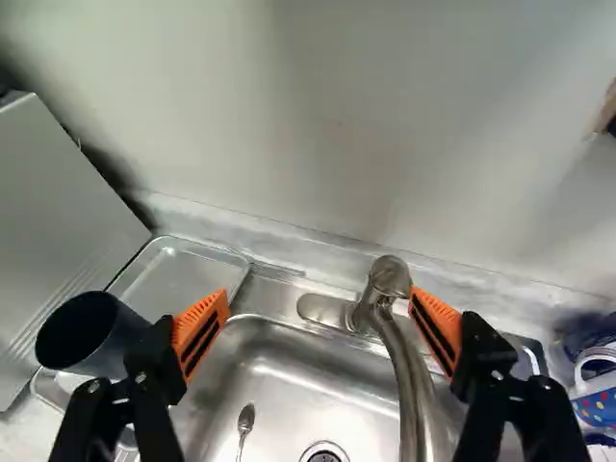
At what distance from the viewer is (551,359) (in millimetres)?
391

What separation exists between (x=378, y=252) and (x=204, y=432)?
1.608 feet

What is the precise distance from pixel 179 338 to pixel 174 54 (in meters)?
0.31

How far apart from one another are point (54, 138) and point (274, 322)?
1.402ft

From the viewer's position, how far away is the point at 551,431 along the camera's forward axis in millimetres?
81

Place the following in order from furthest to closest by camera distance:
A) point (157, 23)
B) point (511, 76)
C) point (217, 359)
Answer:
point (217, 359), point (157, 23), point (511, 76)

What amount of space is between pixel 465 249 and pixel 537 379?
303mm

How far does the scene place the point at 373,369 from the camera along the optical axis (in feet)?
1.49

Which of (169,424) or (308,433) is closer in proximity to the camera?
(169,424)

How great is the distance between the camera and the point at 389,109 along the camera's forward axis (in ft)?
0.80

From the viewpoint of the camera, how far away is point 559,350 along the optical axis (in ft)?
1.30

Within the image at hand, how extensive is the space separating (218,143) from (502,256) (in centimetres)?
47.2

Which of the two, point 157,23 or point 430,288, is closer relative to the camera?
point 157,23

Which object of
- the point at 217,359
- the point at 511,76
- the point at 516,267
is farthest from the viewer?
the point at 217,359

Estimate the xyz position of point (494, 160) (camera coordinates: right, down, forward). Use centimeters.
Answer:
(19.7, -8.9, 25.2)

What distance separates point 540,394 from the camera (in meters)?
0.09

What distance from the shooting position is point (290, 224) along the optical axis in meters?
0.44

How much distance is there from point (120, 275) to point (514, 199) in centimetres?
66.6

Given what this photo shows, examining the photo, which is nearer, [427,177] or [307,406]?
[427,177]

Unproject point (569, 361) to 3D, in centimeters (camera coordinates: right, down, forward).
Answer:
(43.3, 20.8, 37.9)

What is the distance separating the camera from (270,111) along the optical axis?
0.28 m

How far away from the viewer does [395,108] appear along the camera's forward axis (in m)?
0.24

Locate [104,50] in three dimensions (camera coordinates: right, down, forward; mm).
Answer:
(-267, -239, 277)
